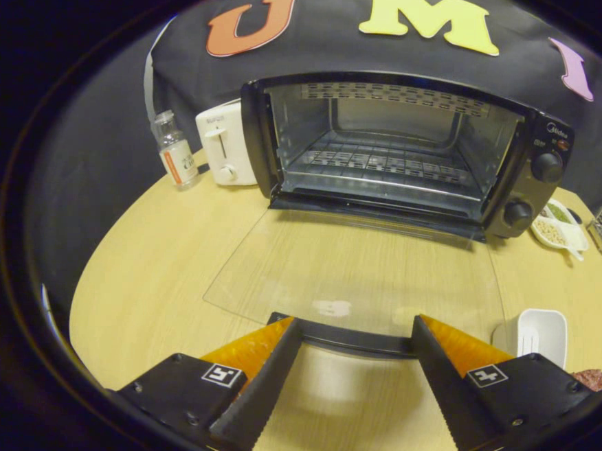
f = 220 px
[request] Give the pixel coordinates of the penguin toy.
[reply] Not found
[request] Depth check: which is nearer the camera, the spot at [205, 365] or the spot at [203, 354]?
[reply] The spot at [205, 365]
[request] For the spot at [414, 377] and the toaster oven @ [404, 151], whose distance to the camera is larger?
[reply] The toaster oven @ [404, 151]
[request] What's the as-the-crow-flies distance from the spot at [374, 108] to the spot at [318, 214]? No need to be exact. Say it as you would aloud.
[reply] Twenty-six centimetres
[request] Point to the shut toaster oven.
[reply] No shut toaster oven in this image
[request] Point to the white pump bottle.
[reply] Not visible
